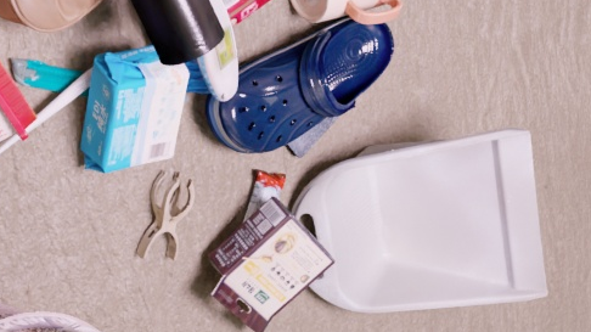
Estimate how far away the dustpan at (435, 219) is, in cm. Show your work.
Edges: (293, 210), (538, 210)
Actual span across the line of sight ≈ 28.9 cm
Apparent span = 538 - 293 = 245 px
Focal length ≈ 1120 px
Depth = focal length · actual span / apparent span = 1120 · 28.9 / 245 = 132.1 cm
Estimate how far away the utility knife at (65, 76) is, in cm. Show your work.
Edges: (12, 74), (202, 81)
Actual span across the line of sight ≈ 19.9 cm
Apparent span = √((202 - 12)² + (81 - 74)²) = 190 px
Depth = focal length · actual span / apparent span = 1120 · 19.9 / 190 = 117.3 cm
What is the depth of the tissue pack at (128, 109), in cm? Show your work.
Edges: (135, 48), (135, 166)
Actual span across the line of sight ≈ 12.2 cm
Apparent span = 166 - 48 = 118 px
Depth = focal length · actual span / apparent span = 1120 · 12.2 / 118 = 115.8 cm
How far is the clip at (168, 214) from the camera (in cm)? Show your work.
Edges: (164, 170), (143, 257)
Actual span across the line of sight ≈ 9.9 cm
Apparent span = √((164 - 143)² + (257 - 170)²) = 89 px
Depth = focal length · actual span / apparent span = 1120 · 9.9 / 89 = 124.6 cm
